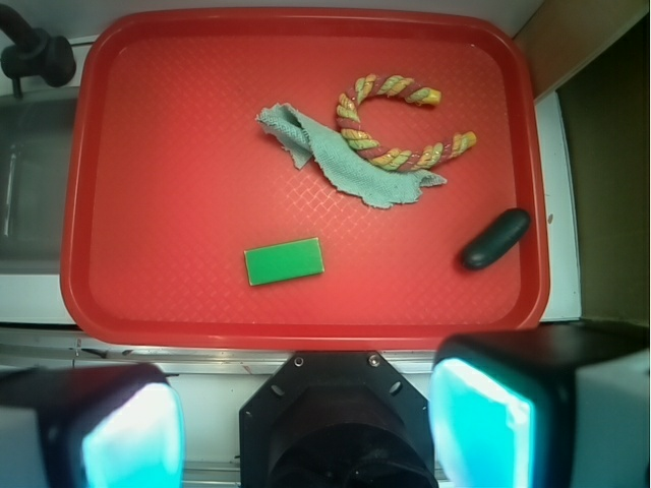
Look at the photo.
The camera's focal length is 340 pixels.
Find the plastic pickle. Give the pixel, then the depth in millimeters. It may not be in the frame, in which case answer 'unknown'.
<495, 238>, 280 millimetres

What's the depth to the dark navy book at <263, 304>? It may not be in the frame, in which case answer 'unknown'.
unknown

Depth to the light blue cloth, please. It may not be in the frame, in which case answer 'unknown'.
283 millimetres.

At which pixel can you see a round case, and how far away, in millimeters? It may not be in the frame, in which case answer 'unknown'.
unknown

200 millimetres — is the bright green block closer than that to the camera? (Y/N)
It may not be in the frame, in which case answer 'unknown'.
N.

